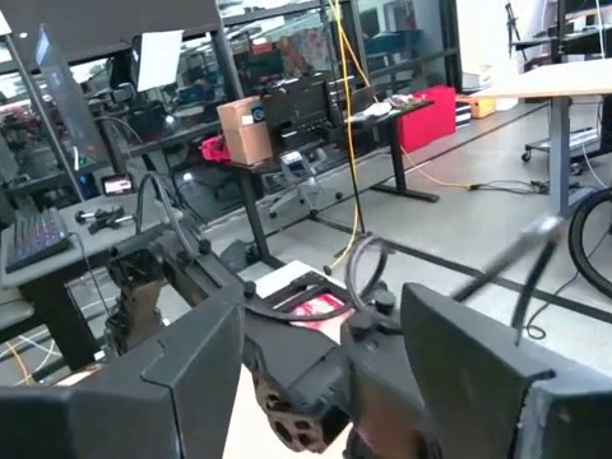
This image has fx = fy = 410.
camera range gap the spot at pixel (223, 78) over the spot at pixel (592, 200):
160 centimetres
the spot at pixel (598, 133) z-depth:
335 centimetres
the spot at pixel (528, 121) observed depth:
475 centimetres
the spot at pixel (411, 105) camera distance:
296 centimetres
